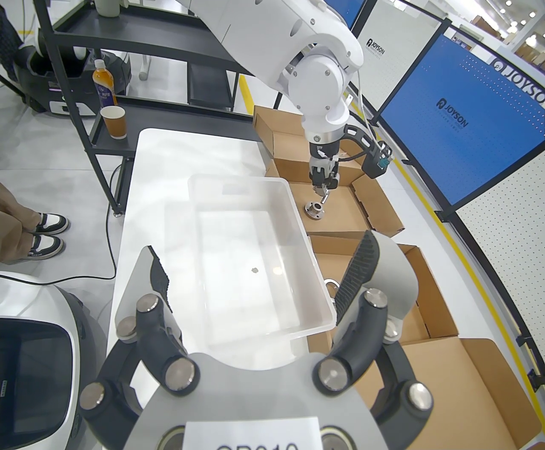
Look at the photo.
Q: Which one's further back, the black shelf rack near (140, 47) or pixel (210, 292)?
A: black shelf rack near (140, 47)
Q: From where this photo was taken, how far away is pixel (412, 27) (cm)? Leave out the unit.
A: 179.1
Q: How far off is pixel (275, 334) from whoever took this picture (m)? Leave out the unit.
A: 0.339
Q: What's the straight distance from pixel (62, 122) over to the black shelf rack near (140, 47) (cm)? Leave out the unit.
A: 116.1
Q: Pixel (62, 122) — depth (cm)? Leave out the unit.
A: 120.1
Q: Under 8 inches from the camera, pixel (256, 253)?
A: No
